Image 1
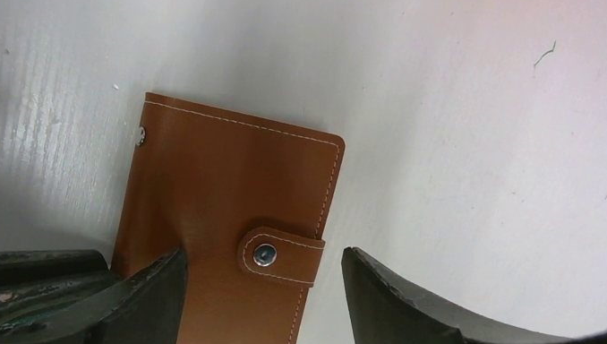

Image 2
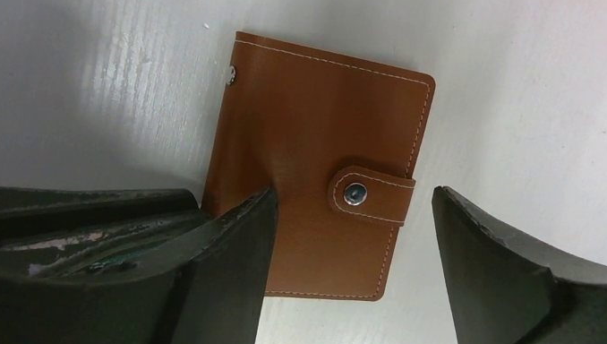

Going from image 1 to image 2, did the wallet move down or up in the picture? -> up
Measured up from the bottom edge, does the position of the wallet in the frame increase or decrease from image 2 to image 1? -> decrease
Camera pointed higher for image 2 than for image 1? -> no
